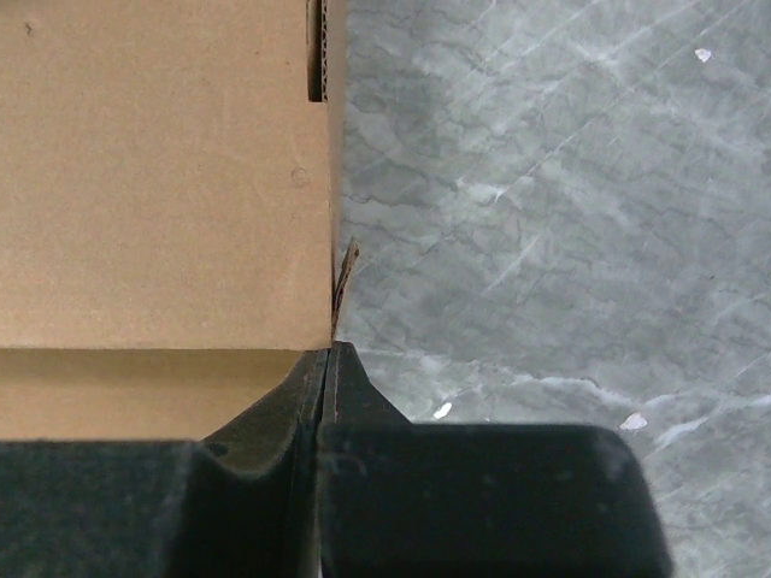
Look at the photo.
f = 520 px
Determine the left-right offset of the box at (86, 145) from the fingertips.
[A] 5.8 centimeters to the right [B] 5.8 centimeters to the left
B
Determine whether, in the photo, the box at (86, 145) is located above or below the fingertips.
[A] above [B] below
A
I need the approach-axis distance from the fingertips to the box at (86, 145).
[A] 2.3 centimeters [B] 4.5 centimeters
A
